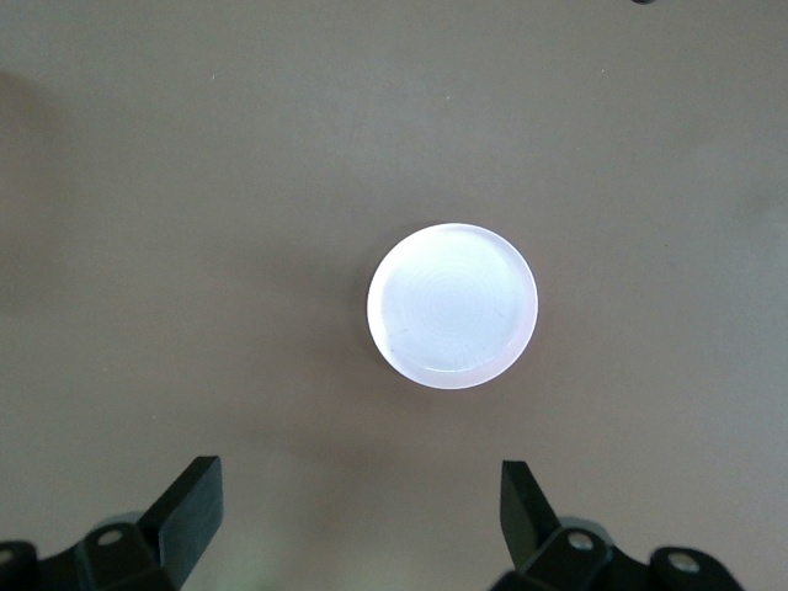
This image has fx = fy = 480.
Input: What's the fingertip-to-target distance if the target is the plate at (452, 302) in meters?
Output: 0.380 m
